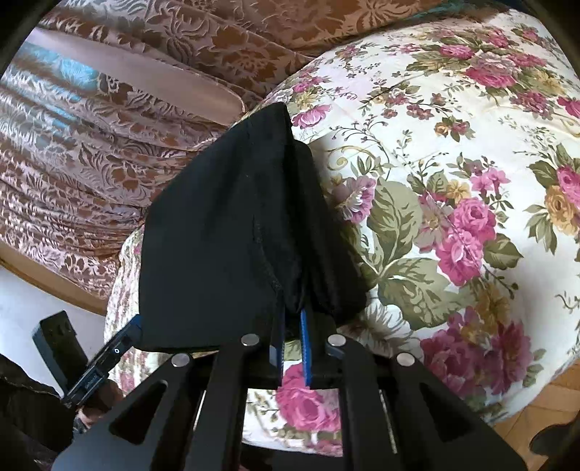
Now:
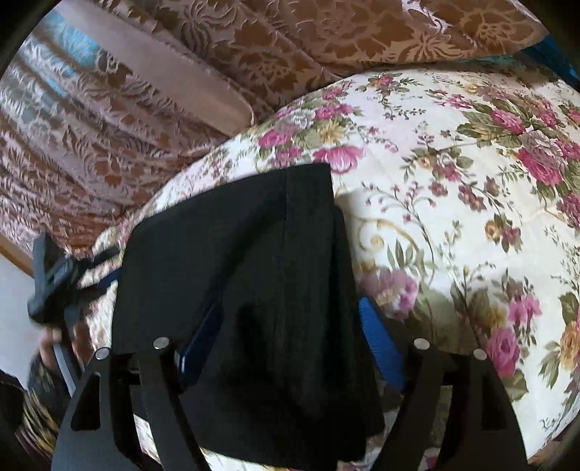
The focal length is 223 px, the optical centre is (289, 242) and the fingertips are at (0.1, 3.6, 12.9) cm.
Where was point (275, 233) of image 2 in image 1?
[246, 167]
